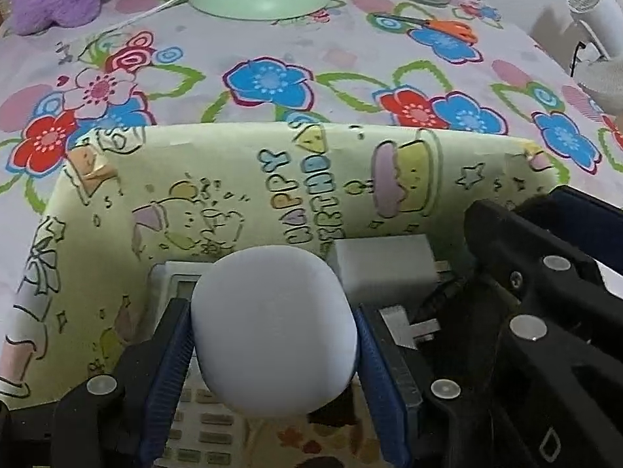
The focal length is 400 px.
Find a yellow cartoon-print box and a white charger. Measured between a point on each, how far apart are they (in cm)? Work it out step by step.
Yellow cartoon-print box: pixel (264, 174), depth: about 15.3 cm
White charger: pixel (382, 268), depth: about 16.7 cm
Gap in the image plane: about 6.4 cm
Depth gap = 16.7 - 15.3 = 1.4 cm
Straight-line distance = sqrt(gap in the image plane^2 + depth gap^2) = sqrt(6.4^2 + 1.4^2) = 6.6 cm
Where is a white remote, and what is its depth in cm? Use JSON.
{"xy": [192, 455], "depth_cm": 13.3}
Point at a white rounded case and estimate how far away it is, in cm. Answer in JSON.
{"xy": [274, 330], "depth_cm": 10.5}
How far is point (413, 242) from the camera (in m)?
0.175
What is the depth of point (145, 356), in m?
0.087
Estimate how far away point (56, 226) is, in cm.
11.8
